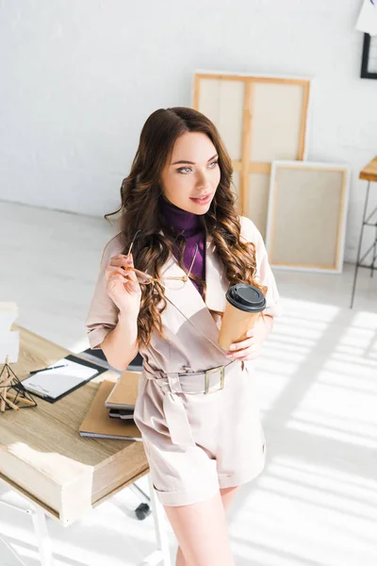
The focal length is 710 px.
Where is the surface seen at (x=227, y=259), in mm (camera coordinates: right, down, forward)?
(104, -62, 1897)

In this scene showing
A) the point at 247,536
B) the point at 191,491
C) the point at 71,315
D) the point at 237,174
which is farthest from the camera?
the point at 237,174

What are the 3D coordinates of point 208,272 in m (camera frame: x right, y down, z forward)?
(0.05, -0.03, 1.90)

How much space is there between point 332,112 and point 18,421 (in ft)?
12.1

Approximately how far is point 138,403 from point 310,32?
3.86 meters

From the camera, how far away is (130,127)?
588cm

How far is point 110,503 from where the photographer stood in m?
2.84

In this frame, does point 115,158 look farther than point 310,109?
Yes

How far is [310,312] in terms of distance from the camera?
457cm

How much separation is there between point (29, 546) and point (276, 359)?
185cm

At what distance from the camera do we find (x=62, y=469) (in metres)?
1.94

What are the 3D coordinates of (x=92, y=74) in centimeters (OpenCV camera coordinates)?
(-80, -173, 591)

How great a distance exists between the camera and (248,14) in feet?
16.9

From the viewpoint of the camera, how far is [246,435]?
189 centimetres

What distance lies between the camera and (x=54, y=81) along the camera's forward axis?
6145 millimetres

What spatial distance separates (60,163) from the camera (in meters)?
6.38

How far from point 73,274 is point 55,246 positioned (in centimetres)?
63

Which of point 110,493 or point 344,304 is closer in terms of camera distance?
point 110,493

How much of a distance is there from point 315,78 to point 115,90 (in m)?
1.70

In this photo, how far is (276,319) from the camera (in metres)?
4.46

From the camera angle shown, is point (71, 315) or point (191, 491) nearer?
point (191, 491)

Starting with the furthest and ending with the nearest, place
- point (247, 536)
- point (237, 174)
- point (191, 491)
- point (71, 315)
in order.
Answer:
point (237, 174) → point (71, 315) → point (247, 536) → point (191, 491)

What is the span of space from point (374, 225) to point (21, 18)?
3519mm
